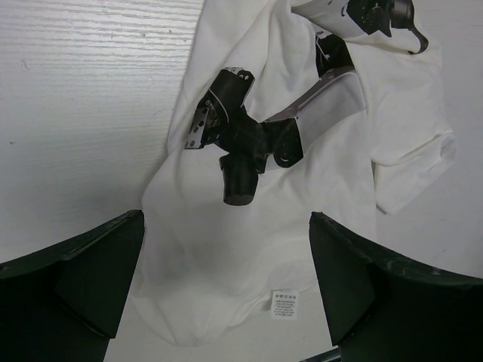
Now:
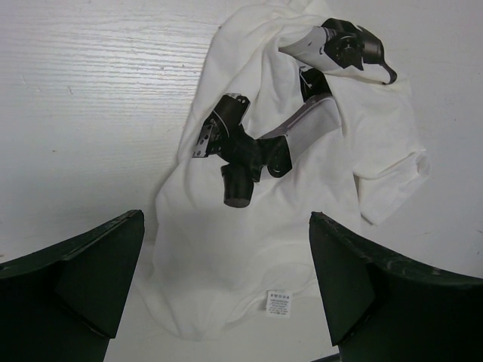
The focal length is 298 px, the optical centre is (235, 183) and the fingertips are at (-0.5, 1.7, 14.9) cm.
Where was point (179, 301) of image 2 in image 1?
[174, 308]
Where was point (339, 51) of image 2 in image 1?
[366, 12]
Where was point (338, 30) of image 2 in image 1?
out of view
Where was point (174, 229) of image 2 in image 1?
[165, 231]
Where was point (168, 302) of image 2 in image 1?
[162, 311]
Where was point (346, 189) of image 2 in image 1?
[361, 178]
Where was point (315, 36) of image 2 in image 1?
out of view
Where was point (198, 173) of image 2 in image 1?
[192, 167]
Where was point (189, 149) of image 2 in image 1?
[180, 137]
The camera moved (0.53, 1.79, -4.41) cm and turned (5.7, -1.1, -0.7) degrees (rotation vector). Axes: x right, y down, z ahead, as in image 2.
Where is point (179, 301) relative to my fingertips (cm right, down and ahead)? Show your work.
Match in image 1: (174, 308)
Lens distortion: small
Without the rotation = (174, 308) rotated by (-5.7, 1.1, 0.7) degrees = (175, 343)
Disparity in y = 343 − 301 = 42 px
Pixels from centre = 343 − 183 = 160 px
Depth = (focal length × move down − pixels from centre × move ahead) / disparity = (298 × 1.79 − 160 × (-4.41)) / 42 = (533.42 − (-705.6)) / 42 = 1239.02 / 42 = 29.5 cm
Right of the camera = (x − centre x) × depth / focal length = (179 − 235) × 29.5 / 298 = -5.5 cm
Down from the camera = (y − centre y) × depth / focal length = (301 − 183) × 29.5 / 298 = 11.7 cm
Offset = (right, down, depth) − fingertips = (-5.5, 11.7, 29.5) − (-0.5, 1.7, 14.9) = (-5.0, 10.0, 14.6) cm
Between the fingers? no
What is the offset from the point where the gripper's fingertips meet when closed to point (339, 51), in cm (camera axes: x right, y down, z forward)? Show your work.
Match in image 1: (366, 12)
Lens distortion: small
Without the rotation = (366, 12) rotated by (-5.7, 1.1, 0.7) degrees = (368, 50)
Disparity in x = 368 − 339 = 29 px
Pixels from centre = 368 − 235 = 133 px
Depth = (focal length × move right − pixels from centre × move ahead) / disparity = (298 × 0.53 − 133 × (-4.41)) / 29 = (157.94 − (-586.53)) / 29 = 744.47 / 29 = 25.7 cm
Right of the camera ≈ 9.1 cm
Down from the camera ≈ -11.6 cm
Offset = (right, down, depth) − fingertips = (9.1, -11.6, 25.7) − (-0.5, 1.7, 14.9) = (9.6, -13.3, 10.8) cm
Between the fingers? no
